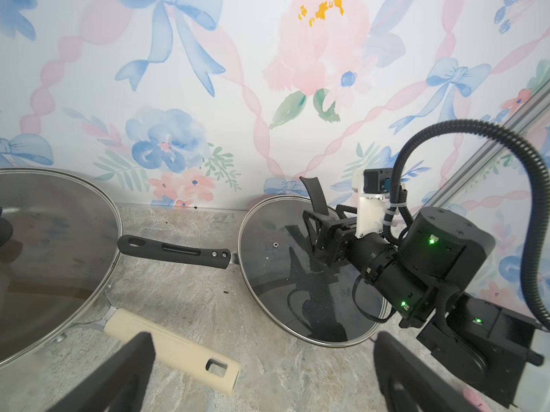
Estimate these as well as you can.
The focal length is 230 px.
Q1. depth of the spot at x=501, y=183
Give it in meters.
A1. 0.645 m

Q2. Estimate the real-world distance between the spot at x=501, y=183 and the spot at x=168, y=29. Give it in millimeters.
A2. 845 mm

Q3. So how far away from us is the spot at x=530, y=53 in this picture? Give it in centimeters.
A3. 50.3 cm

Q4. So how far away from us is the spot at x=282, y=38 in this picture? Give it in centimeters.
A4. 38.6 cm

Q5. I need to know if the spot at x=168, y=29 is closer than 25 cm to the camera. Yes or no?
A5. No

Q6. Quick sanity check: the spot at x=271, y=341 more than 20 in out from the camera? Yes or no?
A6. No

